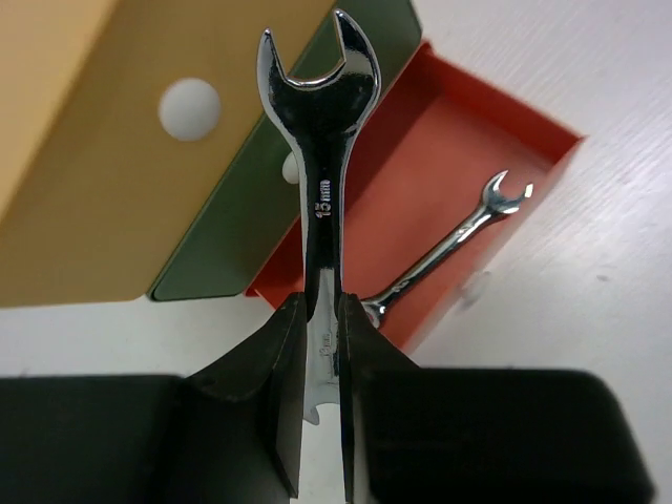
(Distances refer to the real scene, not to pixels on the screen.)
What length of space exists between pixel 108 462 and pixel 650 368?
0.28 meters

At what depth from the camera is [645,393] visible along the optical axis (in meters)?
0.23

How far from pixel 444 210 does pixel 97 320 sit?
1.183ft

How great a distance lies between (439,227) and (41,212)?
22.3 centimetres

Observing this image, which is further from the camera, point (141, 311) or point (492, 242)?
point (141, 311)

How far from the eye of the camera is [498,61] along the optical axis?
27.3 cm

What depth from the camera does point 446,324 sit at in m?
0.27

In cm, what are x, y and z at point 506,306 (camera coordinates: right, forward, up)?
(10.7, 26.0, -3.1)

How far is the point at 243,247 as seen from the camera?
0.23 metres

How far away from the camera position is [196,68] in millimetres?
143

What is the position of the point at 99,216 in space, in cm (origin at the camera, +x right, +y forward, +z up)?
(-8.8, 14.9, 1.5)

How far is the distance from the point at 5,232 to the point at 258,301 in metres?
0.22

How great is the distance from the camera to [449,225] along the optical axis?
27.9 centimetres

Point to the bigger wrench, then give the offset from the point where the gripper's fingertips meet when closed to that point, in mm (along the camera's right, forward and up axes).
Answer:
(320,179), offset (0, -26, 40)

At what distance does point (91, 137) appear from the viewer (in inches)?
5.07

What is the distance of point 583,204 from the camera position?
0.809 ft

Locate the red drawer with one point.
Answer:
(502, 97)

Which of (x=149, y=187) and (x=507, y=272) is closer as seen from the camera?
(x=149, y=187)

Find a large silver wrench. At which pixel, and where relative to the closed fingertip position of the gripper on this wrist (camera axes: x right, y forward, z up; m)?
(318, 158), offset (0.000, -0.030, 0.045)

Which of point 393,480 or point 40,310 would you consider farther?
point 40,310
